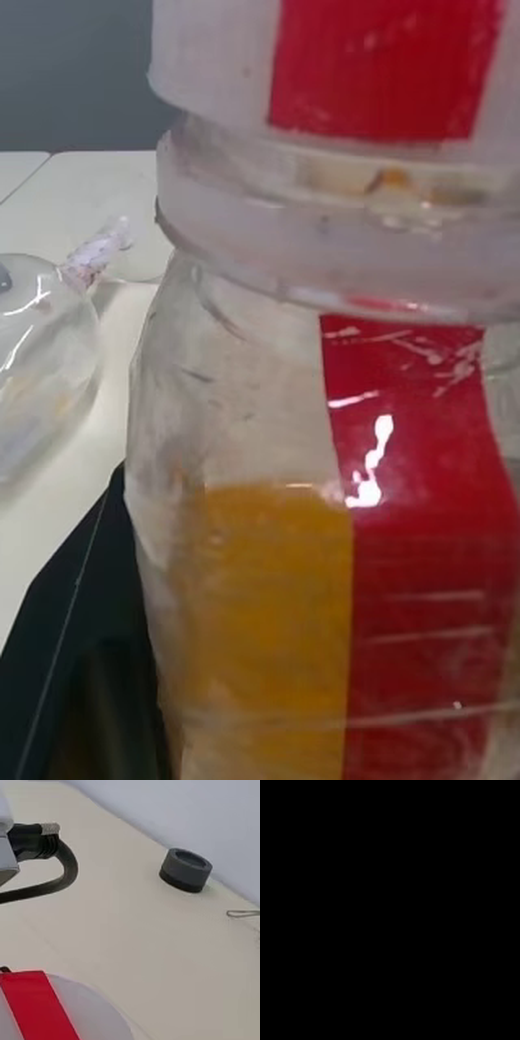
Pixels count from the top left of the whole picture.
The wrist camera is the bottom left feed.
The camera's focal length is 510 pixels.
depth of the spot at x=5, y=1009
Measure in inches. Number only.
4.6
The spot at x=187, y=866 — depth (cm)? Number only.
70.4
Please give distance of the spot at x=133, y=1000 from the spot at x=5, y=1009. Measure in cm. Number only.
32.4
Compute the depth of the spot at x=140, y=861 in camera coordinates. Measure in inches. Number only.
29.6
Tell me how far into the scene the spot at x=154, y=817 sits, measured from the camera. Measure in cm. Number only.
86.1
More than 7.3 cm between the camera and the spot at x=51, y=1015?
Yep
